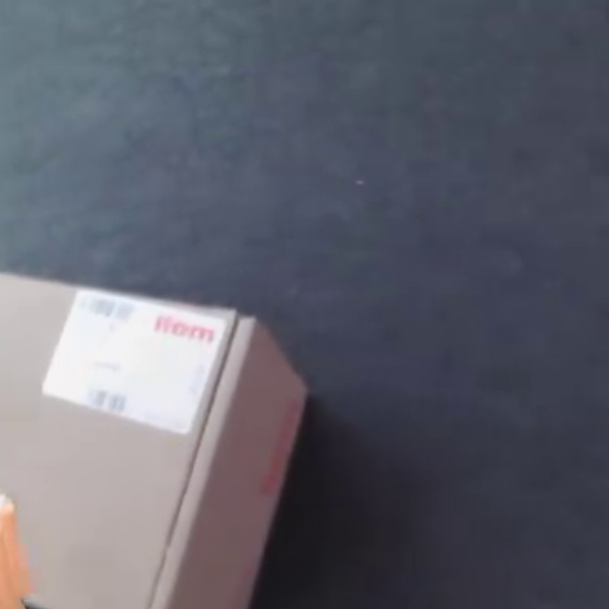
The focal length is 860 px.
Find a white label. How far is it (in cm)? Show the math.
Pixel: (135, 359)
Edges: (119, 416), (153, 300)
Span in pixels = sqrt((153 - 119)^2 + (416 - 300)^2) = 121 px
Physical span ≈ 4.7 cm
Depth = focal length * physical span / span in pixels = 860 * 4.7 / 121 = 33.4 cm
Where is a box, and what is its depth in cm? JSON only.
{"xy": [82, 450], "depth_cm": 30.8}
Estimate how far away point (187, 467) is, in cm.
29.7
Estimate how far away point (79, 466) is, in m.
0.31
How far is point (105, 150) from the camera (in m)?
0.47
